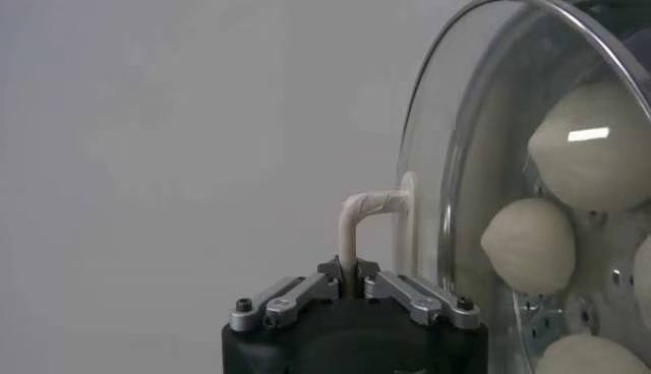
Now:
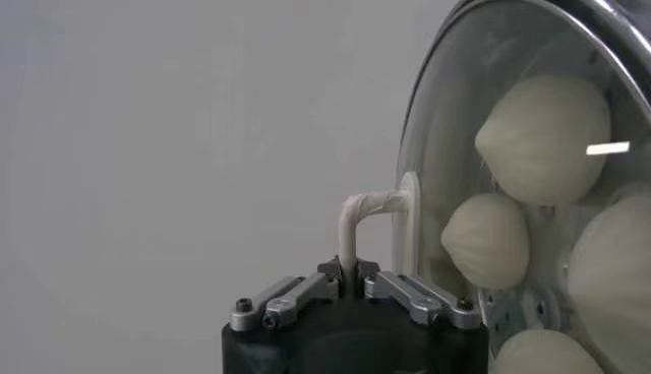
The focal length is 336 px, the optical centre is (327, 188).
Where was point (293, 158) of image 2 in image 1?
[326, 157]
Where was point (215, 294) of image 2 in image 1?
[245, 286]
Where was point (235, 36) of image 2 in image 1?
[274, 36]
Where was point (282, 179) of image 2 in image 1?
[314, 177]
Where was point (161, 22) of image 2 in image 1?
[204, 22]
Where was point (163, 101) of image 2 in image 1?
[203, 97]
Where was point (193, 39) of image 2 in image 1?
[234, 38]
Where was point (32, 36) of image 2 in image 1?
[86, 34]
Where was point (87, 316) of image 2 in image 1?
[125, 301]
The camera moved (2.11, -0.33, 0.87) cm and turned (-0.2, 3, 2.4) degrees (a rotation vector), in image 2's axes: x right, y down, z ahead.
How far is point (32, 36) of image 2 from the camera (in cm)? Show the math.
In image 1: (86, 34)
Lens distortion: small
With the camera's turn undone = (86, 34) rotated by (0.2, -3, -2.4) degrees = (51, 37)
Parallax in x = 51 - 32 = 19 px
Pixels from centre = 51 - 327 = -276 px
Depth = (focal length · move right - pixels from centre · move ahead) / parallax = (336 · 2.11 - (-276) · 0.87) / 19 = (708.96 - (-240.12)) / 19 = 949.08 / 19 = 50.0 cm
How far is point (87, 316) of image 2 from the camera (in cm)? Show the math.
In image 1: (125, 301)
Lens distortion: small
With the camera's turn undone = (125, 301) rotated by (0.2, -3, -2.4) degrees = (106, 312)
Parallax in x = 106 - 87 = 19 px
Pixels from centre = 106 - 327 = -221 px
Depth = (focal length · move right - pixels from centre · move ahead) / parallax = (336 · 2.11 - (-221) · 0.87) / 19 = (708.96 - (-192.27)) / 19 = 901.23 / 19 = 47.4 cm
